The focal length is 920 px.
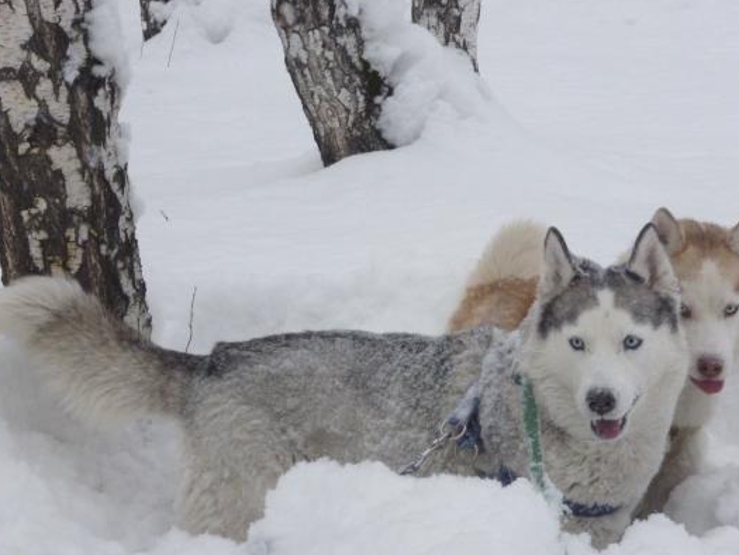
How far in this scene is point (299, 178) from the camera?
664 cm

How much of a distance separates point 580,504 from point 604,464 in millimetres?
157

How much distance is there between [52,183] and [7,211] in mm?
222

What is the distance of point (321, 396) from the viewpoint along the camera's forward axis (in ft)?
10.3

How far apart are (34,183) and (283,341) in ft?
3.99

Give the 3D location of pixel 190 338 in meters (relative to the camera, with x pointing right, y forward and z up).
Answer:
(-0.88, 4.55, -0.30)

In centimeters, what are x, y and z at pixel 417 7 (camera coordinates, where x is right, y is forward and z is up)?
(40, 774, 225)

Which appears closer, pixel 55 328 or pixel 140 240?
pixel 55 328

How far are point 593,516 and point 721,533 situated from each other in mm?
730

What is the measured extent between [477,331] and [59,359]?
1.48 metres

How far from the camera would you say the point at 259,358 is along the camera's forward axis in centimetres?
320

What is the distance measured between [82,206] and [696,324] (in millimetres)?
2403

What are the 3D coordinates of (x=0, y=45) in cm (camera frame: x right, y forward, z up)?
(-136, 345, 85)

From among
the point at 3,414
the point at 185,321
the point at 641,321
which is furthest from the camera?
the point at 185,321

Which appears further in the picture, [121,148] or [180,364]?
[121,148]

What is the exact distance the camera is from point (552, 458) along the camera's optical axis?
3031 millimetres

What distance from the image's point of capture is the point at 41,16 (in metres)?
3.45

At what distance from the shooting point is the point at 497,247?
4.43 m

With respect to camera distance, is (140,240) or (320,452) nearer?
(320,452)

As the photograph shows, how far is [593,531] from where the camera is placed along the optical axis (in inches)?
120

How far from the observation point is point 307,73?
6.63m

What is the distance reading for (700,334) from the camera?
322cm

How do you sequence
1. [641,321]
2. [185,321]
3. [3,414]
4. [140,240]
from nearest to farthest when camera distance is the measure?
[641,321]
[3,414]
[185,321]
[140,240]
